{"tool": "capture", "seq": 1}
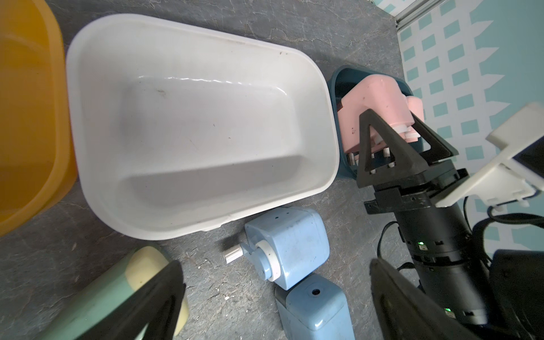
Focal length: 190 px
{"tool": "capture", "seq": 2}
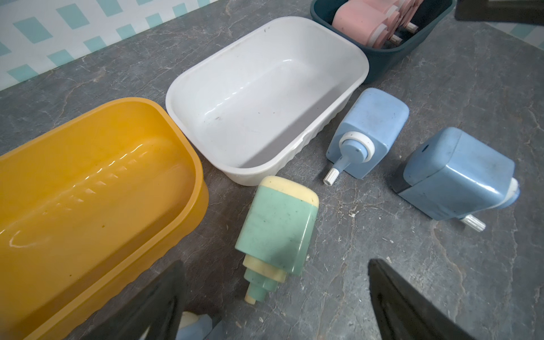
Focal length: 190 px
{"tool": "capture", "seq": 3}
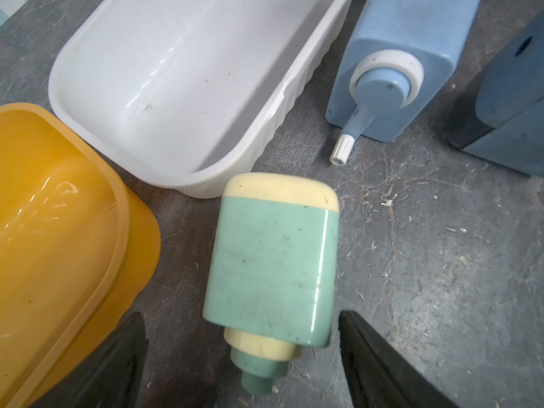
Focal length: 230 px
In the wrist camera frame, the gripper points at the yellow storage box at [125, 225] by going up.
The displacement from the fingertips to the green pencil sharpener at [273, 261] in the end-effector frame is 1.4 centimeters to the right, 2.5 centimeters up and 0.9 centimeters forward.
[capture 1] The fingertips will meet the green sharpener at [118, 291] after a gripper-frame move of 9.3 centimeters to the left, 2.5 centimeters down and 0.7 centimeters forward.
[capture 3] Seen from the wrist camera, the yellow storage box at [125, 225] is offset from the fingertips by 6.0 centimeters to the left.
